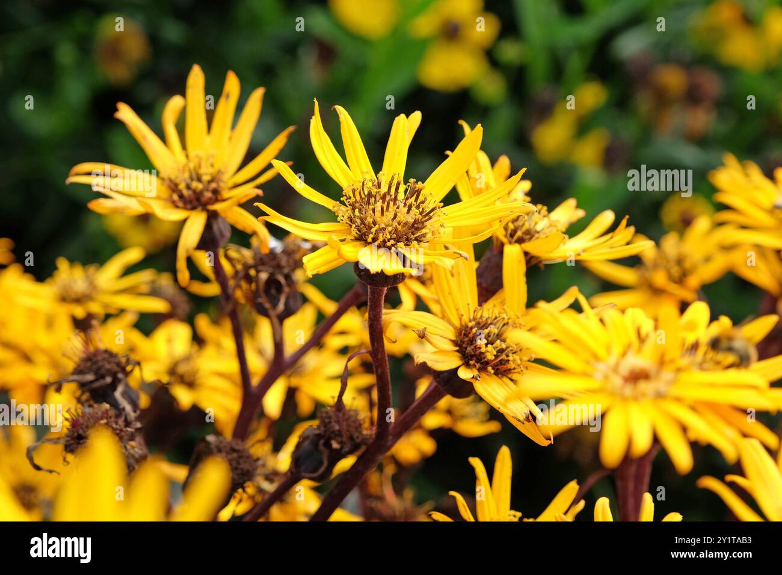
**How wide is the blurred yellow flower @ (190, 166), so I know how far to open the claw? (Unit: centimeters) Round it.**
6 cm

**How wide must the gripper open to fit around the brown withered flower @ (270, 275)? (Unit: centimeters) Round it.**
2 cm

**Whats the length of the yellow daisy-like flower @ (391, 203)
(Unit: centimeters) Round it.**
7 cm

